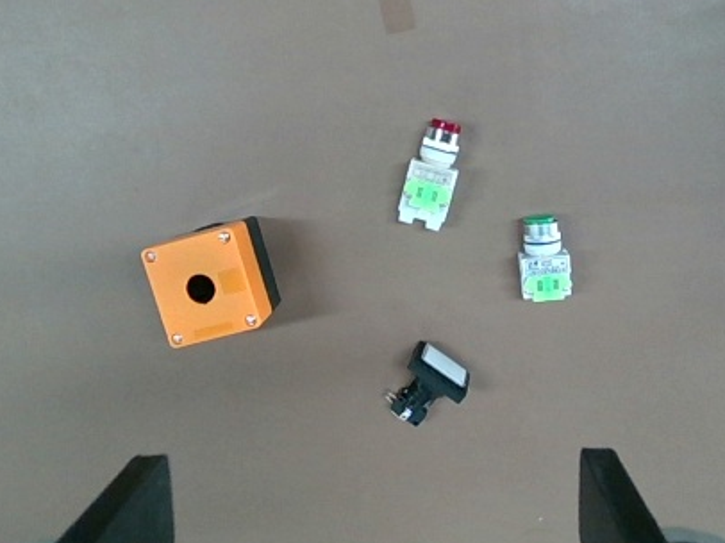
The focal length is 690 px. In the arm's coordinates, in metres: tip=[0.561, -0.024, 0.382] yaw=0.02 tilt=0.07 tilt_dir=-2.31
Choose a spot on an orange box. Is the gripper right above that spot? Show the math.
Orange box: pixel (209, 277)
Where the gripper would land: (435, 218)
Error right in the picture ≈ -0.168 m
Error up in the picture ≈ -0.038 m
Picture right, in the arm's axes = (cos(yaw), sin(yaw)) = (cos(0.02), sin(0.02)) = (1.000, 0.020)
Picture up, in the arm's axes = (-sin(yaw), cos(yaw)) = (-0.020, 1.000)
Move = error right × picture right + error up × picture up = -0.168 × (1.000, 0.020) + (-0.038) × (-0.020, 1.000) = (-0.167, -0.041) m
New position = tip + move = (0.561, -0.024) + (-0.167, -0.041) = (0.394, -0.065) m
Distance to move = √((-0.167)² + (-0.041)²) = 0.172 m
Lined up (within 0.02 m)? 0.172 ≥ 0.02, so no
